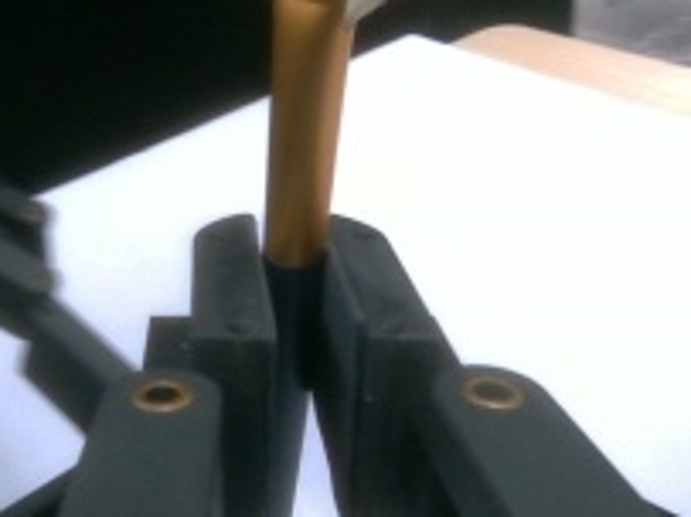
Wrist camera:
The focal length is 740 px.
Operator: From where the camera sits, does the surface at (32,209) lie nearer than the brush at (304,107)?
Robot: No
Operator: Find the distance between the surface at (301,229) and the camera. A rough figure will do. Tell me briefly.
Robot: That's 9 cm.
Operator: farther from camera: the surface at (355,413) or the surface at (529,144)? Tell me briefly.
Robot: The surface at (529,144), by depth.
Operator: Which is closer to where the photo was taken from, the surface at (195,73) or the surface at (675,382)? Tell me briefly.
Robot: I'd say the surface at (675,382).
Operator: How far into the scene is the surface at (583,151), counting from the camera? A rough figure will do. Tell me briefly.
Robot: Somewhere near 45 cm.
